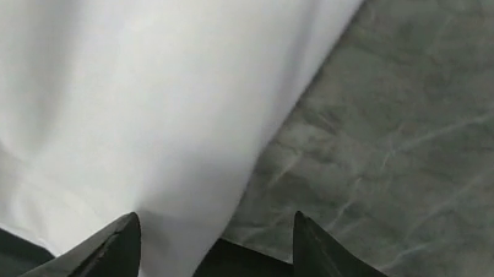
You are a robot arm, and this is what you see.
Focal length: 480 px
* **the white cloth at (141, 25) approach depth from the fingertips (centimeters):** 3.5
* **the white cloth at (141, 25) lateral offset from the gripper axis (centimeters; positive means right):** -2.0
